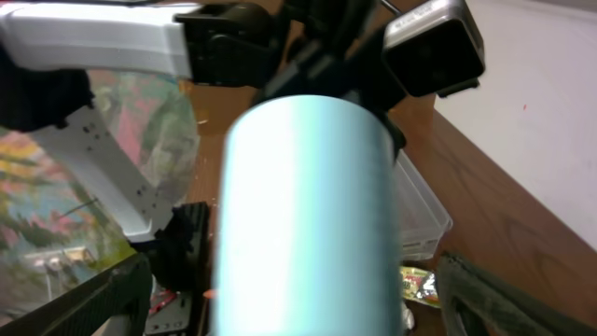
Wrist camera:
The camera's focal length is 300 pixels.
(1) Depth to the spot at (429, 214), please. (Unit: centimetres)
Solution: 57.2 centimetres
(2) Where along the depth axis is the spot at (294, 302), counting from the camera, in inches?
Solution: 2.9 inches
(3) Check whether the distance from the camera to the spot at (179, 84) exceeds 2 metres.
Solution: no
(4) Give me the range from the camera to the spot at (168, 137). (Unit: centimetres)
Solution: 102.4 centimetres
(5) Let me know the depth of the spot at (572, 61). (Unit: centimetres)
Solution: 57.1 centimetres
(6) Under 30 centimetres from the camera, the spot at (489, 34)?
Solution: no
